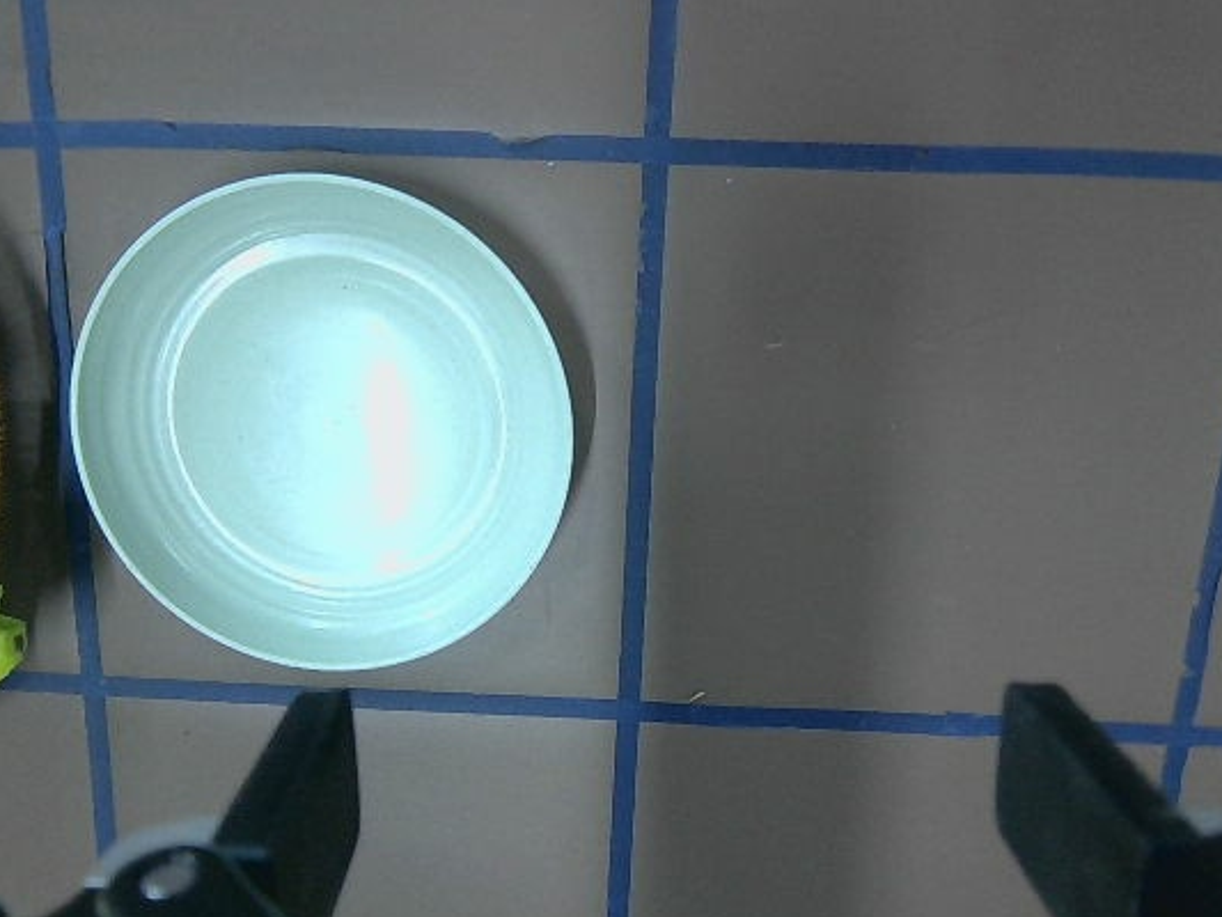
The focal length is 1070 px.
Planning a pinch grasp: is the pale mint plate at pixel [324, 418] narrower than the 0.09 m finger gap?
No
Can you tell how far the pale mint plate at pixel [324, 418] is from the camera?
Looks like 43.2 cm.
